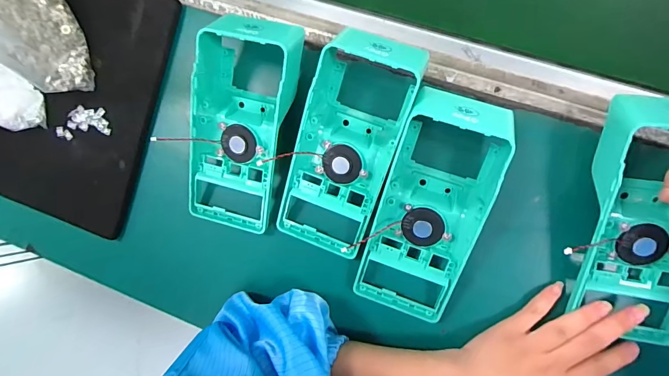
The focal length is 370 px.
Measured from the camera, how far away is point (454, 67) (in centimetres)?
33.1

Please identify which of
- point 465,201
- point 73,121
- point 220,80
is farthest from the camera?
point 73,121

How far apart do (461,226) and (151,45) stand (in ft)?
1.121

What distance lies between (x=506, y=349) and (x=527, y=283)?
0.060 meters

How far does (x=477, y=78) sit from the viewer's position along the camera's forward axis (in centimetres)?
32.9

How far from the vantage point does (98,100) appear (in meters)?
0.385

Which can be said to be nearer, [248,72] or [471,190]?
[471,190]

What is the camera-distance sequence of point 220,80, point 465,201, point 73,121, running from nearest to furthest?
1. point 465,201
2. point 220,80
3. point 73,121

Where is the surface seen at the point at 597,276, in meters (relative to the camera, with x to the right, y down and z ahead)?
(0.209, 0.070, 0.296)

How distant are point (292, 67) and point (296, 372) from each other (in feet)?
0.785

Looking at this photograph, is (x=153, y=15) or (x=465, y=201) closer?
(x=465, y=201)

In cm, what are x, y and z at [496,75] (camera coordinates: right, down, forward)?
(14.2, -9.9, 32.5)

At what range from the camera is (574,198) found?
1.052 ft

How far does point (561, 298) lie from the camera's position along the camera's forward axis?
31.3 centimetres

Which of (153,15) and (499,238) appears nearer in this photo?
(499,238)

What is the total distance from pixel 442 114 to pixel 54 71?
14.44 inches

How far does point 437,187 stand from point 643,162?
6.62 inches

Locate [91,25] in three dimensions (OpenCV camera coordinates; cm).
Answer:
(-24.9, -16.7, 38.1)

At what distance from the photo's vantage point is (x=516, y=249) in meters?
0.324

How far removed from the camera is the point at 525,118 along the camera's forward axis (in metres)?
0.315

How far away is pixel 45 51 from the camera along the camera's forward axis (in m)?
0.364

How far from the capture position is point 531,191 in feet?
1.049

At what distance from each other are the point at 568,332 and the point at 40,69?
52.4 cm
